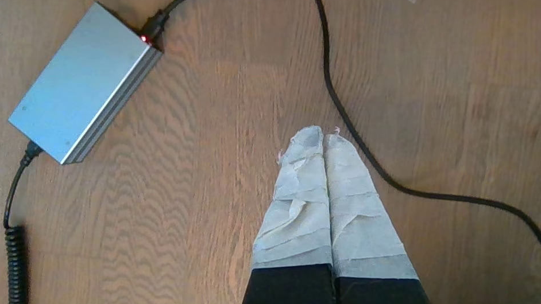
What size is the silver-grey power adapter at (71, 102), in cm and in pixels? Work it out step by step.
True size ≈ 21.8 cm
Edges: (39, 145), (128, 27)
Apparent size = √((128 - 39)² + (145 - 27)²) = 148 px
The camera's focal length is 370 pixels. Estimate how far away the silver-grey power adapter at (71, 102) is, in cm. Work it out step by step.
Depth = focal length · true size / apparent size = 370 · 21.8 / 148 = 54.5 cm
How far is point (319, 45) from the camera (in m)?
0.565
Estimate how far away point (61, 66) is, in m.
0.528
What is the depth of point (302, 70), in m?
0.569
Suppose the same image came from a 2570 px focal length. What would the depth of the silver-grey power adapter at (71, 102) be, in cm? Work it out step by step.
Depth = focal length · true size / apparent size = 2570 · 21.8 / 148 = 378.6 cm
